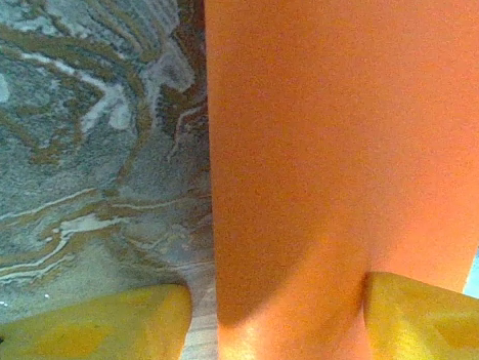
Input: What forward distance along the approach axis separates the fingertips from the orange paper sheet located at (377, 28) in cm?
Output: 0.8 cm
Input: From the wrist camera, does the orange paper sheet show up left or right of the gripper?
Output: Right
Input: In this camera frame, is the orange paper sheet above or below where the gripper is pointing, i.e. should it move up or down?
Output: Up
